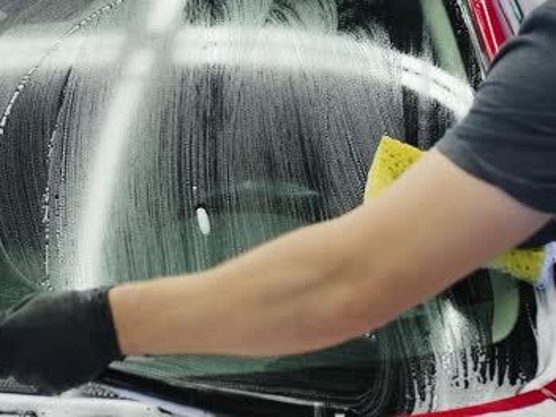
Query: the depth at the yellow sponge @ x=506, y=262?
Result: It's roughly 139.5 centimeters from the lens.
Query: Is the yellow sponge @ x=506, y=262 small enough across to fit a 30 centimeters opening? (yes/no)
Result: yes
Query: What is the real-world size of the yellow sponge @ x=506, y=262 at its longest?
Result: 20.5 centimeters.
